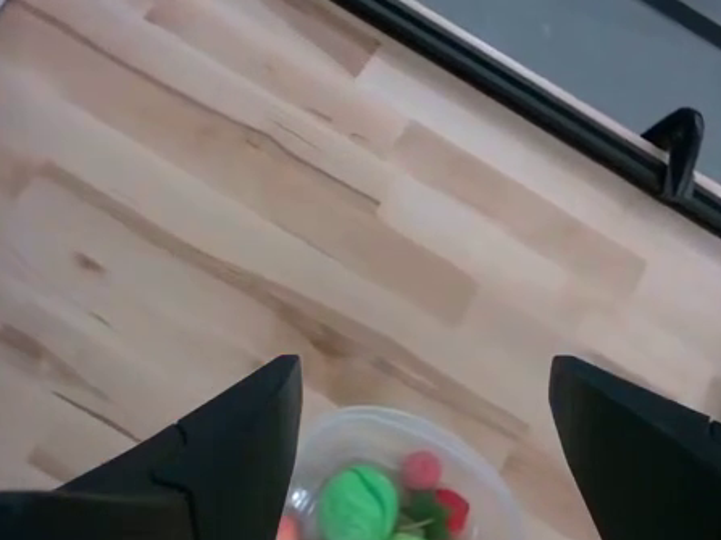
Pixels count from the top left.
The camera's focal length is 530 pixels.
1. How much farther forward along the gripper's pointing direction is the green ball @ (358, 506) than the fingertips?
~16 cm
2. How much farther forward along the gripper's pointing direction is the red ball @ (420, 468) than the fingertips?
~18 cm
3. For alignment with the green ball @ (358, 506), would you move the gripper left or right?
left
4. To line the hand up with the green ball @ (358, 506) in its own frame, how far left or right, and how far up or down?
left: 3 cm, down: 18 cm
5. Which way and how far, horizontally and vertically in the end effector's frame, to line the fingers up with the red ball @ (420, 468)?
right: 1 cm, down: 17 cm
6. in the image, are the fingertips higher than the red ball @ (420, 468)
yes
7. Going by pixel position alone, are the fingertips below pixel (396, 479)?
no
